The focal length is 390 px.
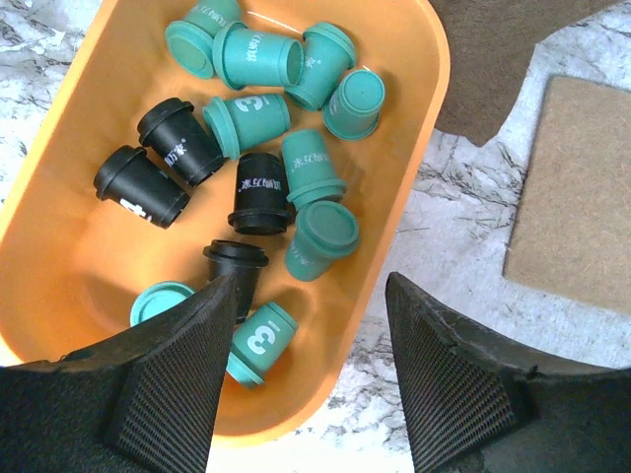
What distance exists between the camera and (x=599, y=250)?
0.850 ft

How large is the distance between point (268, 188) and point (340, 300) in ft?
0.24

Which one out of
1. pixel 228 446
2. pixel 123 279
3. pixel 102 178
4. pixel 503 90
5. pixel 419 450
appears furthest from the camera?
pixel 503 90

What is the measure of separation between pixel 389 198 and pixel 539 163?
138mm

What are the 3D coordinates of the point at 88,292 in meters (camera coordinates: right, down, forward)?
(-0.131, 0.031, 0.219)

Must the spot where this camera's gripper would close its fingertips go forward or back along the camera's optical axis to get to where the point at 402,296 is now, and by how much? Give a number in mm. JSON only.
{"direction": "back", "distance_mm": 27}

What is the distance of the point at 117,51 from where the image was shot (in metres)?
0.19

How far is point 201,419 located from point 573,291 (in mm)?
257

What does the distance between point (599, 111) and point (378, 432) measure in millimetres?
264

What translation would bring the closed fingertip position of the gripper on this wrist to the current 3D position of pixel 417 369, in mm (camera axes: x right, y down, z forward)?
(32, 17, -45)

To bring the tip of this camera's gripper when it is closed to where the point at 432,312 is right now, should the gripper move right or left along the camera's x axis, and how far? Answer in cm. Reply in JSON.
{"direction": "right", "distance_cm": 3.6}

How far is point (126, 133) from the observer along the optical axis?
221mm

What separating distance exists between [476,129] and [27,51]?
28.1cm

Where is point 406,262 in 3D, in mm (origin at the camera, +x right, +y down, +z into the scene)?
(59, 16, 256)

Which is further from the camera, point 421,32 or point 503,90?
point 503,90

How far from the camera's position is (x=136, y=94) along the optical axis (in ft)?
0.71

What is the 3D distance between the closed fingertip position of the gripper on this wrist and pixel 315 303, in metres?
0.09

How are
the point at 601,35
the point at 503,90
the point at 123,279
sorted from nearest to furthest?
the point at 123,279 → the point at 503,90 → the point at 601,35

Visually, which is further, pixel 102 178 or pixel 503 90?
pixel 503 90

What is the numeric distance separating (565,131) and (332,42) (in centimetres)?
17.2

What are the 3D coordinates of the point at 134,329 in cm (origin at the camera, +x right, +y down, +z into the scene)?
(-4.3, 2.1, 9.1)

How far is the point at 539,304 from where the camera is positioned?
0.27 metres

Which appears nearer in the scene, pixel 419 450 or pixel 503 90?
pixel 419 450

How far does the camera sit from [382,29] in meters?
0.22

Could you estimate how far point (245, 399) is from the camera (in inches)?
7.84

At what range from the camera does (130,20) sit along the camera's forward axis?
188 millimetres

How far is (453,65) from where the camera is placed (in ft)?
0.73
